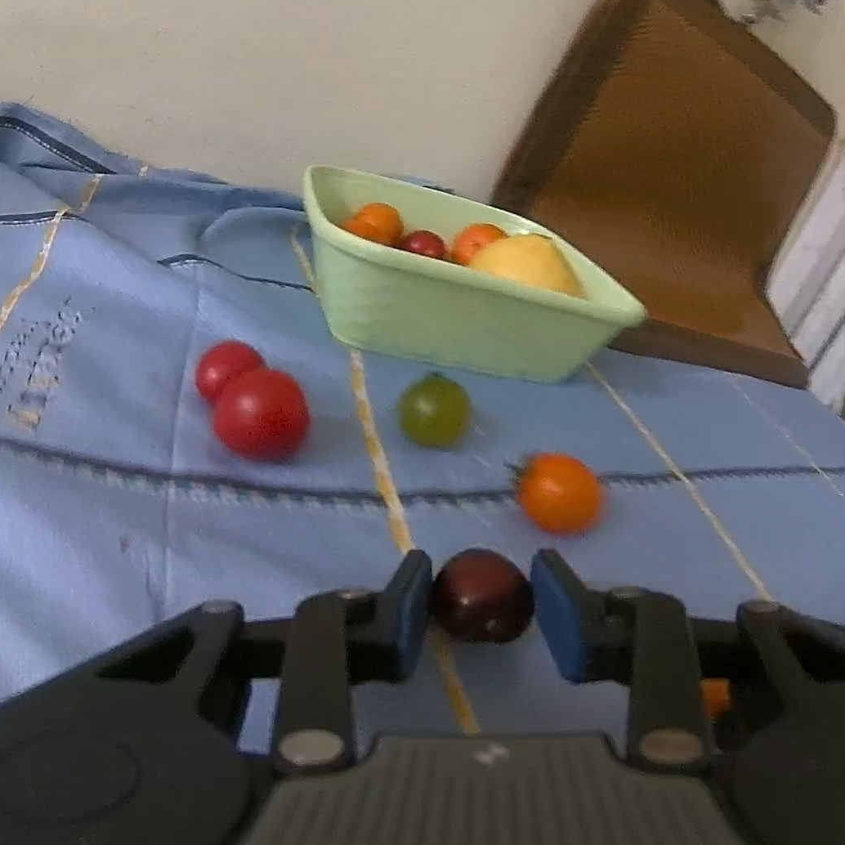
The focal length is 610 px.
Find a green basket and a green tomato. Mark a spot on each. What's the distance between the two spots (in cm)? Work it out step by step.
Green basket: at (395, 302), depth: about 25.0 cm
Green tomato: at (432, 405), depth: about 21.9 cm
Difference across the image: about 4.8 cm
Depth difference = 25.0 - 21.9 = 3.1 cm
Straight-line distance = sqrt(difference across the image^2 + depth difference^2) = sqrt(4.8^2 + 3.1^2) = 5.7 cm
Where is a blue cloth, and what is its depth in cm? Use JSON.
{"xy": [82, 509], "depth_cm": 13.8}
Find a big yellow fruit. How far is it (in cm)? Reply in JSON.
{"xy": [523, 258], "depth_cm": 29.2}
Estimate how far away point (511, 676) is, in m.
0.158
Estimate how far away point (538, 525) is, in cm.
21.1
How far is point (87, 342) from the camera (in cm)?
19.1
